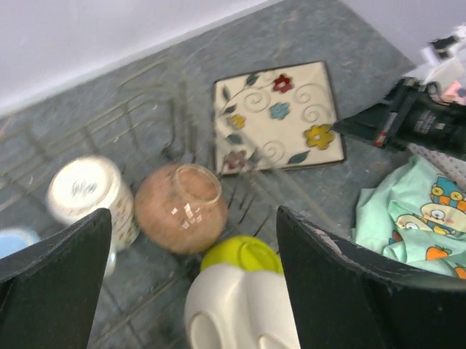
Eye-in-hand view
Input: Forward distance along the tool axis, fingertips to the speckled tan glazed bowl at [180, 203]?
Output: 13.4 centimetres
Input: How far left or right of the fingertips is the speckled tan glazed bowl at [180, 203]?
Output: Left by 1.8 centimetres
